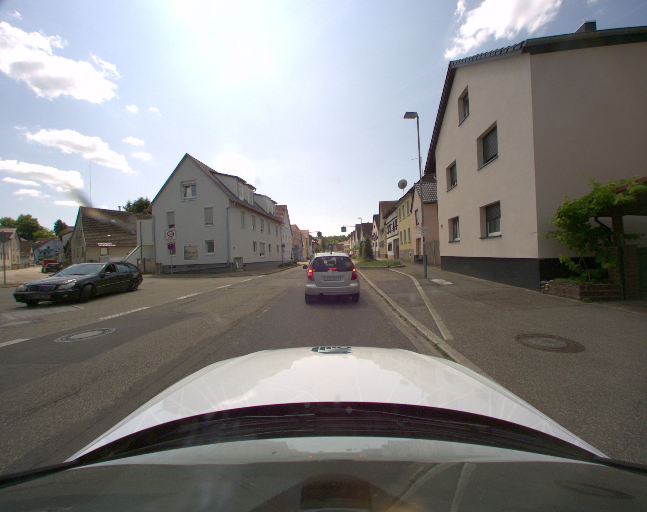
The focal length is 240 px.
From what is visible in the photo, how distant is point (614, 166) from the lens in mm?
6681

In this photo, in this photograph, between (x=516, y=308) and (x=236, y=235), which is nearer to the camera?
(x=516, y=308)

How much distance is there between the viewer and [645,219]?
21.6 feet

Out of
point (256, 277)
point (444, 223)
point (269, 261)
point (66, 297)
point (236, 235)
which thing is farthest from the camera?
point (269, 261)

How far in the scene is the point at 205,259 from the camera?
74.2 ft

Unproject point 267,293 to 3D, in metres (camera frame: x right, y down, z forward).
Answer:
(-2.43, 1.52, 9.65)

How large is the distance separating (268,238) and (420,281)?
24.4 meters

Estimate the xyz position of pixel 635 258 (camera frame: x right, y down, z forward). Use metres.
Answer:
(7.37, 0.10, 5.81)

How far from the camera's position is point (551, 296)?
6313 mm

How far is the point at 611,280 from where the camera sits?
5.89 m

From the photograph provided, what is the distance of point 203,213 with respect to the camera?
22.7 metres

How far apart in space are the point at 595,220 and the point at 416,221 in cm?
1631

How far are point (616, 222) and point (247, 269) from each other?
82.7 feet

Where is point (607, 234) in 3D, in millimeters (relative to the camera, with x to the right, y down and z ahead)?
(7068, -492, 6120)

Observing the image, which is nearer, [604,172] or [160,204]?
[604,172]

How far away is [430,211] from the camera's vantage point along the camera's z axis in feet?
66.3

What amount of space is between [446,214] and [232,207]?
1820cm

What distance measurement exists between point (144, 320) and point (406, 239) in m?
25.7

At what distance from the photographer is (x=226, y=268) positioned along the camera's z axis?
22275 mm

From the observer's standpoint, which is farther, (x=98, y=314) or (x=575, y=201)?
(x=98, y=314)

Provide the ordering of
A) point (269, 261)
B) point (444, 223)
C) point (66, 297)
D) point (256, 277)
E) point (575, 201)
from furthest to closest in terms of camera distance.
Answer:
point (269, 261), point (256, 277), point (444, 223), point (66, 297), point (575, 201)

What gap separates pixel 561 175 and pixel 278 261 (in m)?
32.5

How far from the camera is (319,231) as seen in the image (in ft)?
155
